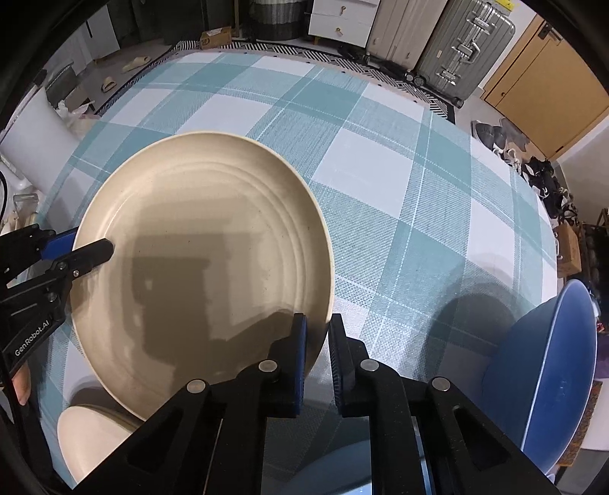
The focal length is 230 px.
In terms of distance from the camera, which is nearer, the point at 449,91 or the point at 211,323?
the point at 211,323

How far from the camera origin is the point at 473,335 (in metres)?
0.169

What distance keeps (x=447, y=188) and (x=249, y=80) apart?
0.869 feet

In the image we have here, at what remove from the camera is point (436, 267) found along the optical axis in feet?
0.590

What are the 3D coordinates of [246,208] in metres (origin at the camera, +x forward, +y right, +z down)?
(0.145, -0.045, -0.036)

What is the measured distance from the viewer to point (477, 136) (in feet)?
3.276

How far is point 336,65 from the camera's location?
3.355 feet

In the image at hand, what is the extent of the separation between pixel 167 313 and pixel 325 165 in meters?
0.170

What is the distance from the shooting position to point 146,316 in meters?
0.126

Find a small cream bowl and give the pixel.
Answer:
(95, 441)

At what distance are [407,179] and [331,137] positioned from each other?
0.082 metres

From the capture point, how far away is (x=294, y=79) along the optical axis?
0.726 ft

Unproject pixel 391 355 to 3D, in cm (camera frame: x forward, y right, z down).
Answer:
(15.8, 5.7, 6.9)

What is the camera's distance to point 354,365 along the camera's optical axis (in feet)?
0.245

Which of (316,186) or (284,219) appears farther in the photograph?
(316,186)

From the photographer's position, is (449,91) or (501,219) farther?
(449,91)

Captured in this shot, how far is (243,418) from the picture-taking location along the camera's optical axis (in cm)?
5.0

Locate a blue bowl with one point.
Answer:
(551,373)

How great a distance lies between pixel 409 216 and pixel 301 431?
7.59 inches
